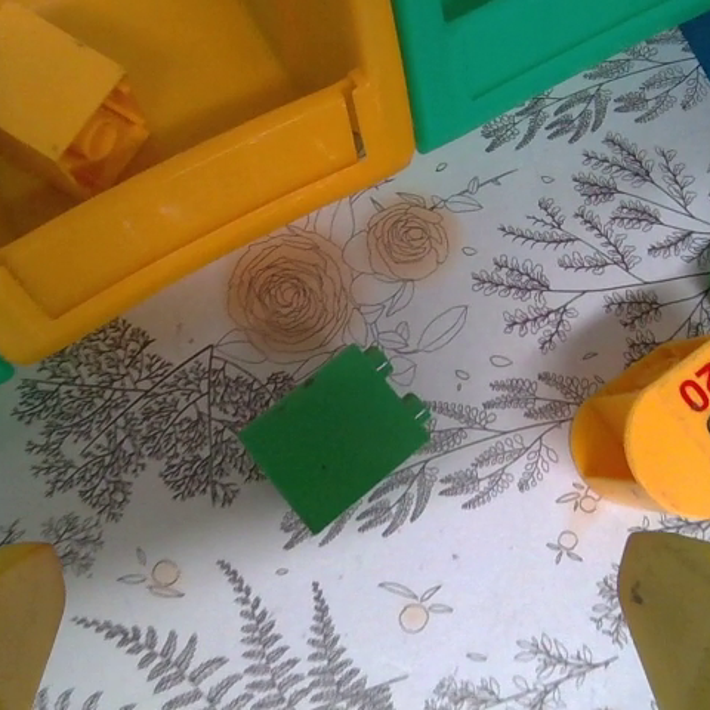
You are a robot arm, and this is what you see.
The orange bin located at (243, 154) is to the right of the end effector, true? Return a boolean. False
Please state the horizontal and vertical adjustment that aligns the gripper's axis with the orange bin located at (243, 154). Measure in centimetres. Left: 2.3 cm; up: 5.5 cm.
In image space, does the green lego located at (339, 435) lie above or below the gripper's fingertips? Above.
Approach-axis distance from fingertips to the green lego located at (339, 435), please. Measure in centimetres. 5.2 cm.
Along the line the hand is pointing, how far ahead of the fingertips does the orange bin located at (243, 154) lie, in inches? 3.1 in.
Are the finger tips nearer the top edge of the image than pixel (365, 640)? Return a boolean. True.
